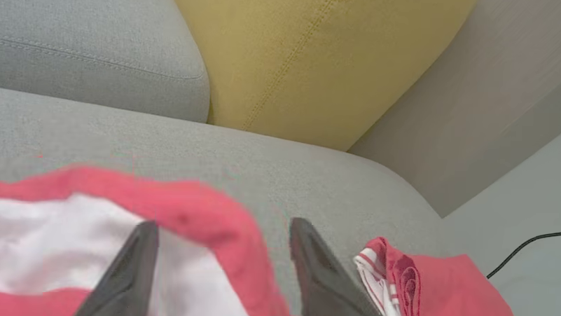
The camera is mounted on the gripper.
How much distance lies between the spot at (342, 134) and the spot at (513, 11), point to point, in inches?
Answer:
about 12.4 in
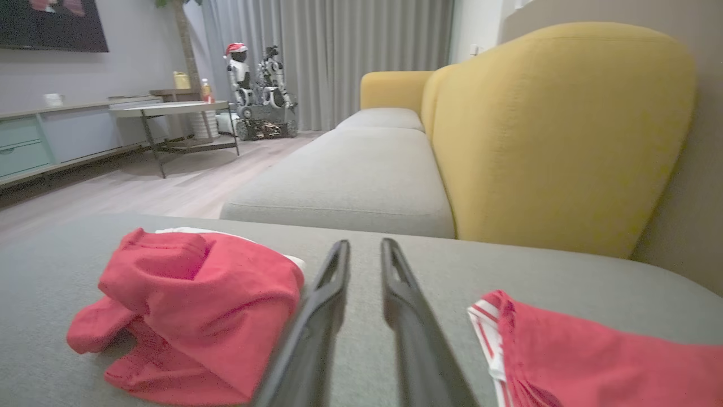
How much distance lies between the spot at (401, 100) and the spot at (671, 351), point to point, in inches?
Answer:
about 109.2 in
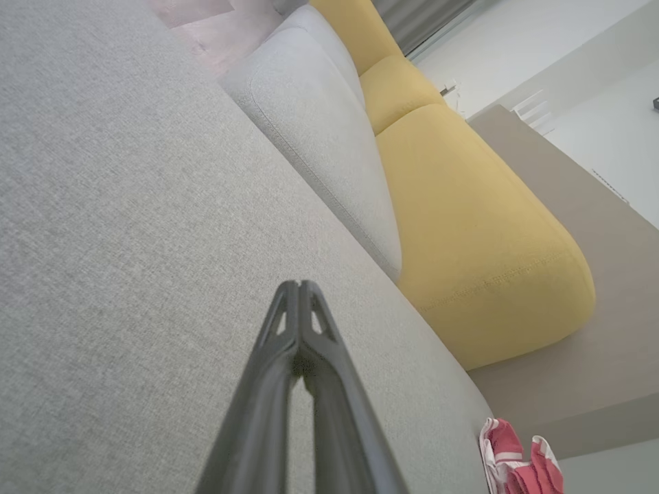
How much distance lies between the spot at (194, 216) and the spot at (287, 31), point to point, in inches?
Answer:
about 50.2 in
